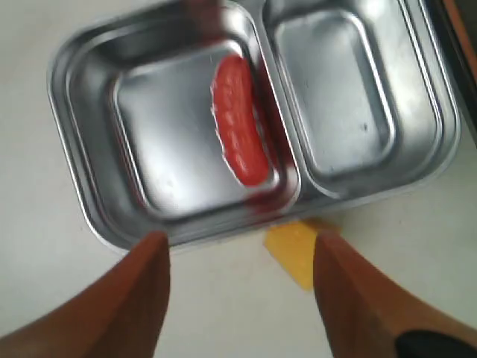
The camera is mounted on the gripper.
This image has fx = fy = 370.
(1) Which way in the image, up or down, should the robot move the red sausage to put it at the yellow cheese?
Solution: down
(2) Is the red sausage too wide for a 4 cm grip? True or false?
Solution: false
